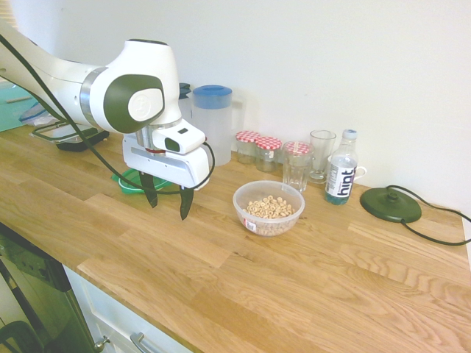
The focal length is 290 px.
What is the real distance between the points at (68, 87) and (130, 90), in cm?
9.8
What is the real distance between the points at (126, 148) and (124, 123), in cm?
20.0
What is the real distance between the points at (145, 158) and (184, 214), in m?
0.141
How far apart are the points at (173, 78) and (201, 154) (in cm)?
14.0
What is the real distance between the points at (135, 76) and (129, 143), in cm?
20.7
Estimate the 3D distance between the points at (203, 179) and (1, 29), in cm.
34.7
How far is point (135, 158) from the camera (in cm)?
60.2
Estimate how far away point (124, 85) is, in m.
0.397
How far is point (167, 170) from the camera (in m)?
0.567
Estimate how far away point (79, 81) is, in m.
0.414
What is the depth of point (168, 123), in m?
0.511
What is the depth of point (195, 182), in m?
0.539
